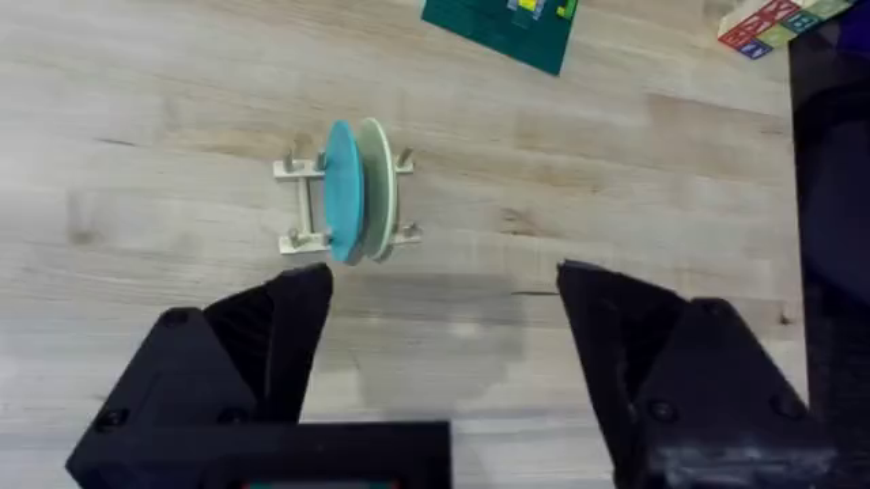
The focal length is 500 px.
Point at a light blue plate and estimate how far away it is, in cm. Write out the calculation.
Pixel: (343, 174)
Edge pixels: (343, 121), (343, 261)
Span in pixels = 261 − 121 = 140 px
Real span ≈ 10.7 cm
Distance from the camera = focal length × real span ÷ span in pixels = 500 × 10.7 ÷ 140 = 38.2 cm
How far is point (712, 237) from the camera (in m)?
0.564
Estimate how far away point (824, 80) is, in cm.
143.7
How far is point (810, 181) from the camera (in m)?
1.069
